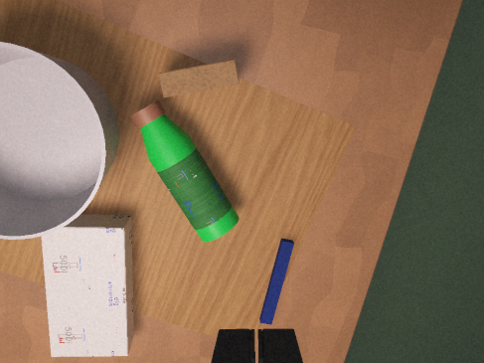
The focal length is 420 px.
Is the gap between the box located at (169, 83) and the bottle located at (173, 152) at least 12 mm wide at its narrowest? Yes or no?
no
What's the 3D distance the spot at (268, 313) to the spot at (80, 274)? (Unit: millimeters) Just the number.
202
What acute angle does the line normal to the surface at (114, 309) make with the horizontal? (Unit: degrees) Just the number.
90
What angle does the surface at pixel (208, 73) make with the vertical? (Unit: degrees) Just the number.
90
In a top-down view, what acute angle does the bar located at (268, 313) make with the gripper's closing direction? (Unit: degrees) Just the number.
76
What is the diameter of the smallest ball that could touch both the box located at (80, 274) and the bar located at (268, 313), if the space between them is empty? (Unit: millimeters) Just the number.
139
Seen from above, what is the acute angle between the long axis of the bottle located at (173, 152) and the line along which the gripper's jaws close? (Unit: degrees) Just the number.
61
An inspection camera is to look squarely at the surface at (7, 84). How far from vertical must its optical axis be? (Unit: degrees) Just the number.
0
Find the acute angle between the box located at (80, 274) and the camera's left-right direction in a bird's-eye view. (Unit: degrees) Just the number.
87
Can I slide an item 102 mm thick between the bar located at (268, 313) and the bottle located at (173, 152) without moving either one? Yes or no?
no
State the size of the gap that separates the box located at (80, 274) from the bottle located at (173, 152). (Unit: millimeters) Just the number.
52
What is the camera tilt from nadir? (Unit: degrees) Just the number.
15
